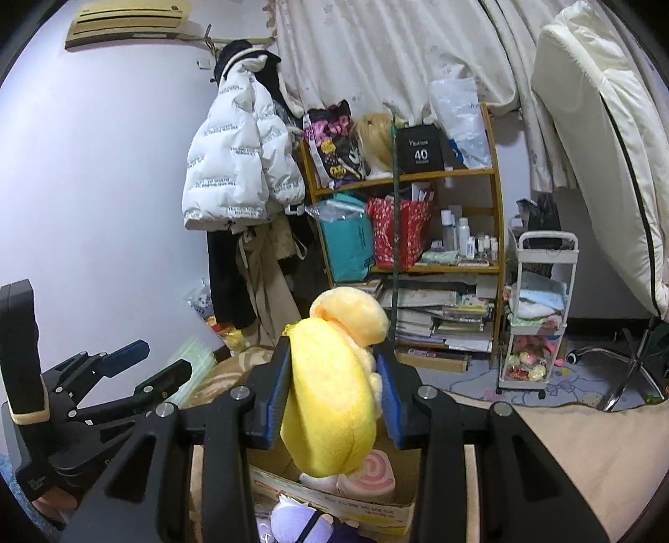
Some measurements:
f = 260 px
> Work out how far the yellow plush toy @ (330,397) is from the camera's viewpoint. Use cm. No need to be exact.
9 centimetres.
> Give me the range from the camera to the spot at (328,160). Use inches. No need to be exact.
35 inches.
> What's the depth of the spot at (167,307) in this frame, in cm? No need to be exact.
104 centimetres.
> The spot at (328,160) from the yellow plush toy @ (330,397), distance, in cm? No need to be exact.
92 centimetres.
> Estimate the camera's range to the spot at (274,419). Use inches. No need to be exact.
3 inches.
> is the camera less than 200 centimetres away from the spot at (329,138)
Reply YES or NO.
YES.
